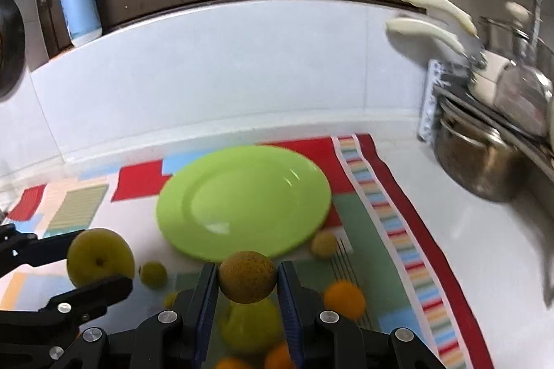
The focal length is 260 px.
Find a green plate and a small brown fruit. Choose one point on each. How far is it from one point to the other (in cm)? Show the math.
Green plate: pixel (243, 200), depth ~ 32.8 cm
Small brown fruit: pixel (246, 281), depth ~ 10.9 cm
Gap across the image ~ 3.5 cm
Depth gap = 32.8 - 10.9 = 21.9 cm
Straight-line distance = sqrt(gap across the image**2 + depth gap**2) = sqrt(3.5**2 + 21.9**2) = 22.2 cm
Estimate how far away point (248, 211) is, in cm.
31.1
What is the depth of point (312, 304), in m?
0.086
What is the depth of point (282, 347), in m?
0.157
